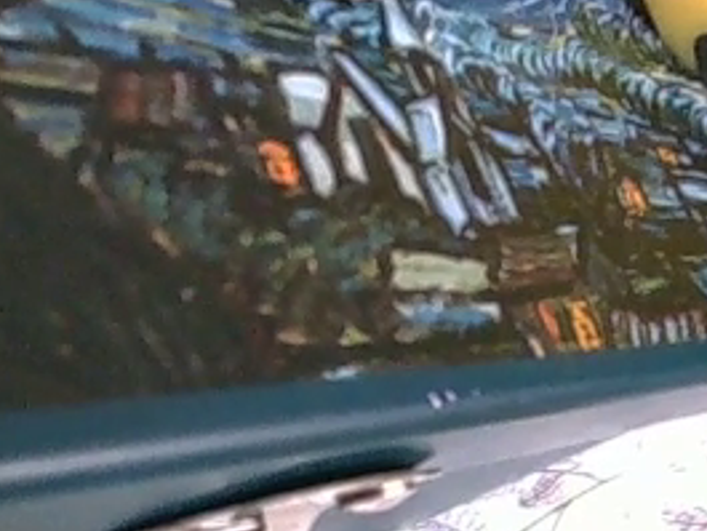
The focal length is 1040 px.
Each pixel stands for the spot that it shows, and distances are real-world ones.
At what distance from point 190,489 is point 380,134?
0.024 m

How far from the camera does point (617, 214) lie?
7.6cm

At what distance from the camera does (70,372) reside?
42 mm

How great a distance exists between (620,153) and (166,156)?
0.141 feet

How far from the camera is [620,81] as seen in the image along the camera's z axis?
0.087 meters

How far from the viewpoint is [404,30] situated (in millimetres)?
68

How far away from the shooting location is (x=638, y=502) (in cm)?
19.3

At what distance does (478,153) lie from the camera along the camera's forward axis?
0.221 ft

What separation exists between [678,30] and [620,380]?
43mm

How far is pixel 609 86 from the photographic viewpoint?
0.085 metres

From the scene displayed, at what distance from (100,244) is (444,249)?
0.022m

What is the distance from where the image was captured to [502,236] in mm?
65

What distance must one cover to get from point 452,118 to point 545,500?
0.122m

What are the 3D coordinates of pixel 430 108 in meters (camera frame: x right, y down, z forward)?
(0.005, -0.010, 0.066)

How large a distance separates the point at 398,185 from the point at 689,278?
30mm

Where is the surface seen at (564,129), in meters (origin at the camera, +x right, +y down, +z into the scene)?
(0.015, -0.010, 0.076)

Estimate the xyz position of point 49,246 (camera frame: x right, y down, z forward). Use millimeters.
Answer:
(-13, -1, 44)

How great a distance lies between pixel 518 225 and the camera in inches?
2.61
